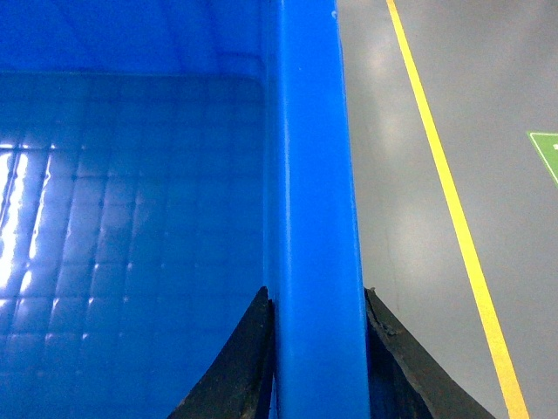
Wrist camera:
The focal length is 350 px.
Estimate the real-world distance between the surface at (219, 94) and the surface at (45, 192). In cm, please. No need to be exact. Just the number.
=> 14
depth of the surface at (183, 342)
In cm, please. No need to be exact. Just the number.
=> 21
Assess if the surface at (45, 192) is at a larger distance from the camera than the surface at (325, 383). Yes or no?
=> Yes.
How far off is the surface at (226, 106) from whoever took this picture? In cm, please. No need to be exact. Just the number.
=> 26
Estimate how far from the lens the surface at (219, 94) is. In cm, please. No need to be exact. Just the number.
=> 26
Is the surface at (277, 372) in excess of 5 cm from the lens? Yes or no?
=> Yes.
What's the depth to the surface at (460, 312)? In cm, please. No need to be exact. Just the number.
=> 115
